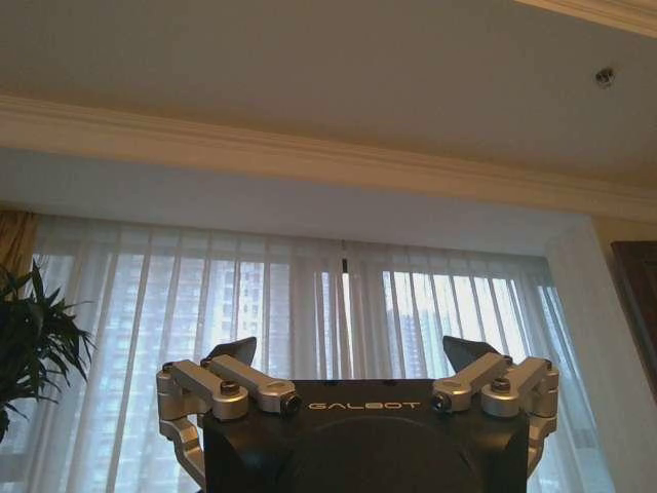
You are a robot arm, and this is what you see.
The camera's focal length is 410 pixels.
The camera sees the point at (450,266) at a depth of 3.19m.
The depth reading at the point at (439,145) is 2.18m.
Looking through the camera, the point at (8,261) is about 2.20m away.
